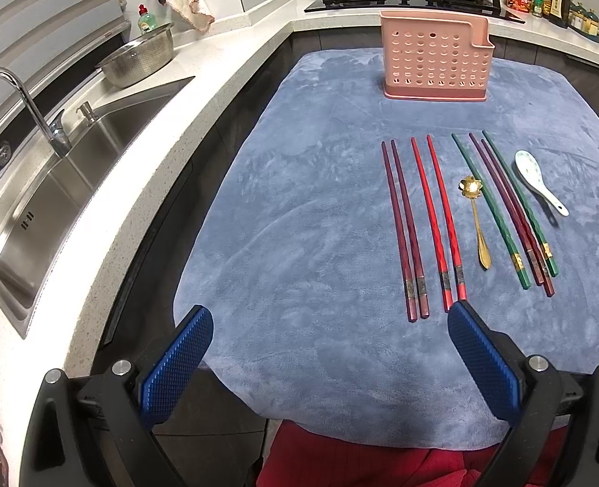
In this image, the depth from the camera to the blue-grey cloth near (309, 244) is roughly 30 cm.
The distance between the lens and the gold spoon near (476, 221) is 27 cm.
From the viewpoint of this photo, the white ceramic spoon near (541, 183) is 26 cm away.
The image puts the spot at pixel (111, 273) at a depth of 27 cm.
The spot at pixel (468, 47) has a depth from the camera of 30 cm.
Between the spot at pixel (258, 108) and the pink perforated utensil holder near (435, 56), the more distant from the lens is the spot at pixel (258, 108).
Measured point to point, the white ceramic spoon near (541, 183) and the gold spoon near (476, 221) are 12 cm apart.
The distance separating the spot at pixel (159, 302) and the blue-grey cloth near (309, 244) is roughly 22 cm.
